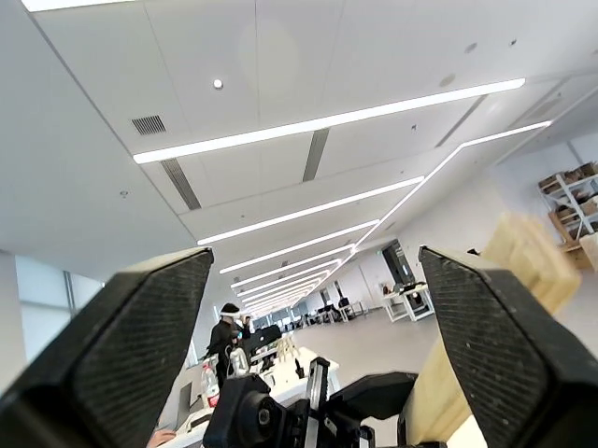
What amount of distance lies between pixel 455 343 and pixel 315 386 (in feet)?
0.486

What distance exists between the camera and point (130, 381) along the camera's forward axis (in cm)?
6.1

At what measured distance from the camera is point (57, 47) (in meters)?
1.332

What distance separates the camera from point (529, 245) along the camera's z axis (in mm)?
85

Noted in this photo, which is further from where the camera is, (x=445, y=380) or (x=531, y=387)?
(x=445, y=380)

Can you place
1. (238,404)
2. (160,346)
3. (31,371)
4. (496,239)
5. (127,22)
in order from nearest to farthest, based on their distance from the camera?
1. (31,371)
2. (160,346)
3. (496,239)
4. (238,404)
5. (127,22)

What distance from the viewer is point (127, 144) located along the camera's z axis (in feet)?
6.446

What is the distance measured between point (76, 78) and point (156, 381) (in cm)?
205.2

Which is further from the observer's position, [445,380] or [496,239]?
[445,380]

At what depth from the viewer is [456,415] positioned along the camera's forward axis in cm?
14.8

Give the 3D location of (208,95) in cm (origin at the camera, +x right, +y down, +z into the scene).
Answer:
(-67.6, -95.1, 189.3)

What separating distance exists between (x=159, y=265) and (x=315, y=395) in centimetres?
16.8

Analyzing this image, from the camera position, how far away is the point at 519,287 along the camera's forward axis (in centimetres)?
6.5

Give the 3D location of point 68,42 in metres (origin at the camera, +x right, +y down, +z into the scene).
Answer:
(-1.156, -0.937, 1.334)

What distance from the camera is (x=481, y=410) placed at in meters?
0.068

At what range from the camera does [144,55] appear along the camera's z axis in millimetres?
1526

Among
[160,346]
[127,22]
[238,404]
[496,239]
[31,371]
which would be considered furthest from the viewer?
[127,22]

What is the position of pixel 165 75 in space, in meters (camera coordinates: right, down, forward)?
(-0.846, -0.956, 1.662)

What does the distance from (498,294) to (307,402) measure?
0.171 m

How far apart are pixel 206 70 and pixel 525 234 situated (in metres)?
2.068

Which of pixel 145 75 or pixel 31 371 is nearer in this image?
pixel 31 371

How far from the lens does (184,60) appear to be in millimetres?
1641

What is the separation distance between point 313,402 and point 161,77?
201.2 cm
